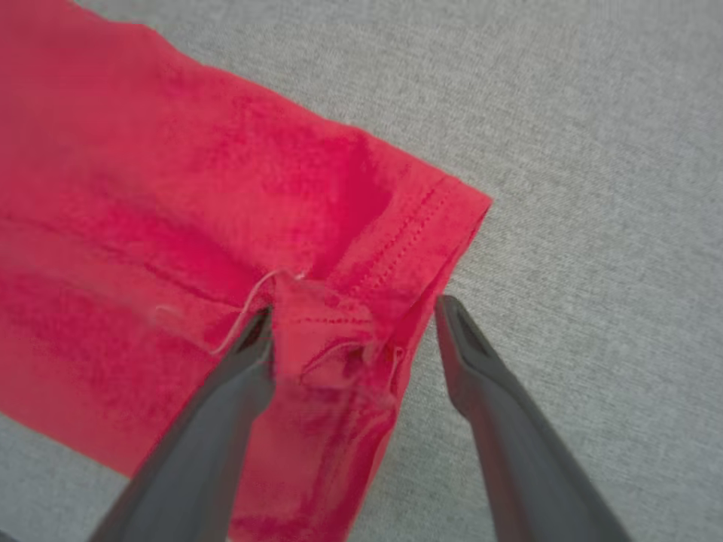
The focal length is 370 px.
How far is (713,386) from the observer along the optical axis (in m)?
0.13

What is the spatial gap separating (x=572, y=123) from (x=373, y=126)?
7.4 centimetres

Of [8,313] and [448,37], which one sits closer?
[8,313]

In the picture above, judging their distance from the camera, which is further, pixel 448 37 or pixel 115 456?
pixel 448 37

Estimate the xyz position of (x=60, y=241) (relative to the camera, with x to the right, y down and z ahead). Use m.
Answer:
(-0.103, -0.010, 0.121)

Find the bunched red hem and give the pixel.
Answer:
[334,332]

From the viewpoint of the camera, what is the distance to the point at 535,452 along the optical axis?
0.06 meters

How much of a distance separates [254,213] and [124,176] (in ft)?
0.15

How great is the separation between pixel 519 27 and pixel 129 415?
0.20m

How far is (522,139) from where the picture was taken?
13.5 centimetres

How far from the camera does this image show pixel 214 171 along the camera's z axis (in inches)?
4.97

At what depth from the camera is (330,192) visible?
0.13 m

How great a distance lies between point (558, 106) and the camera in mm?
138

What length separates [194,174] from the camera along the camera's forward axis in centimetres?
12.5

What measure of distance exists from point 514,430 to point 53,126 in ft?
0.56

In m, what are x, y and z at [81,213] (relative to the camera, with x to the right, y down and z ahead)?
(-0.097, -0.020, 0.123)

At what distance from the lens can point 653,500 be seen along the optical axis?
4.81 inches
